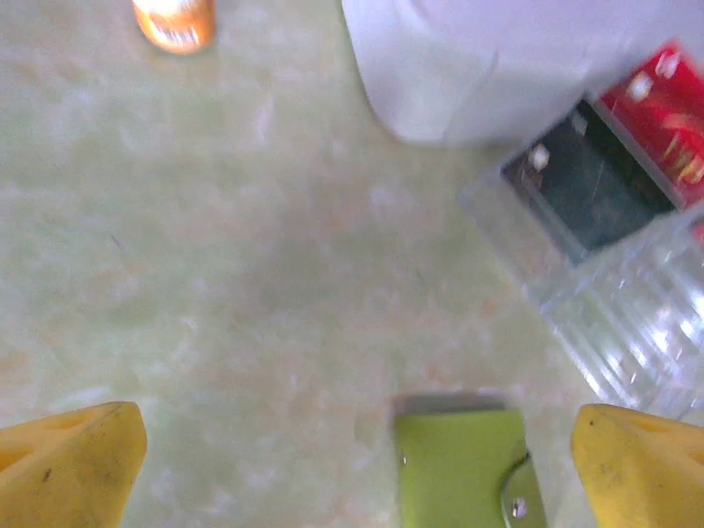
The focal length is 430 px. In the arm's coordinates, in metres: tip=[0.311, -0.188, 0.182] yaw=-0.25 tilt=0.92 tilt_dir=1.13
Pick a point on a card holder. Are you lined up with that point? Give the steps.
Card holder: pixel (462, 468)
Where the gripper would land if it went straight down: (285, 422)
Gap right in the picture ≈ 0.100 m
Gap up in the picture ≈ -0.022 m
Picture right, in the arm's axes = (cos(yaw), sin(yaw)) = (cos(-0.25), sin(-0.25)) = (0.969, -0.247)
Picture up, in the arm's axes = (-sin(yaw), cos(yaw)) = (0.247, 0.969)
Move = gap right * picture right + gap up * picture up = 0.100 * (0.969, -0.247) + (-0.022) * (0.247, 0.969) = (0.091, -0.046) m
New position = tip + move = (0.311, -0.188) + (0.091, -0.046) = (0.402, -0.234) m
Length of the move = sqrt(0.091^2 + (-0.046)^2) = 0.102 m
Lined up (within 0.02 m)? 0.102 >= 0.02, so no
